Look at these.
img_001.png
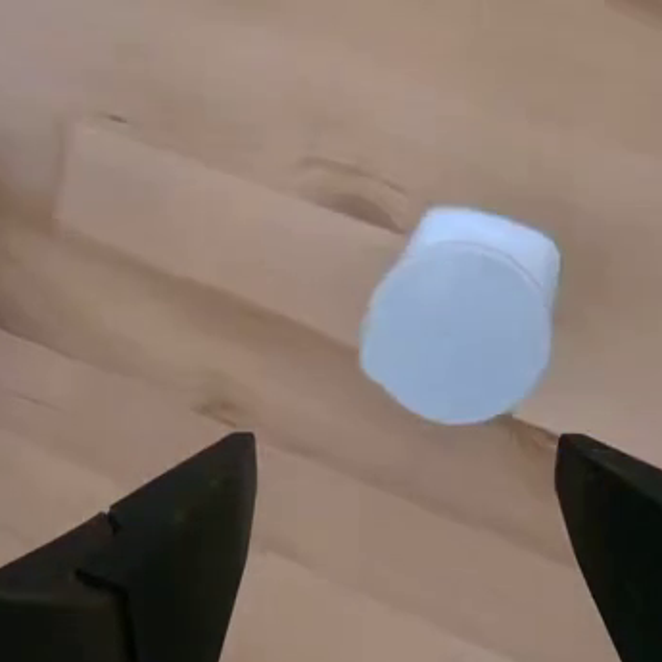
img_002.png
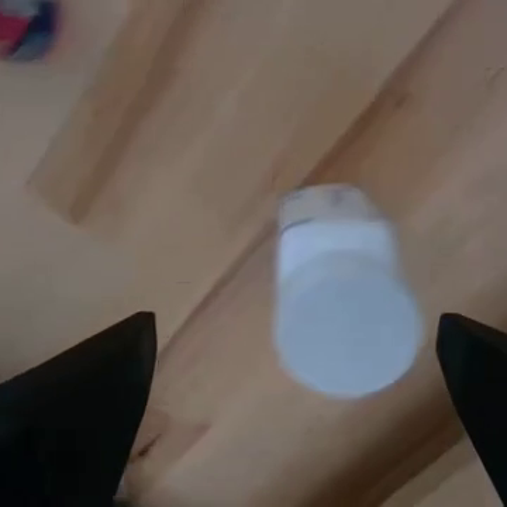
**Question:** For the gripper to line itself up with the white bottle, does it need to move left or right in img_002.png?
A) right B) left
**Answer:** A)

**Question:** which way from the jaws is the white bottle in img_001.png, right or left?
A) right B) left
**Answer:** A)

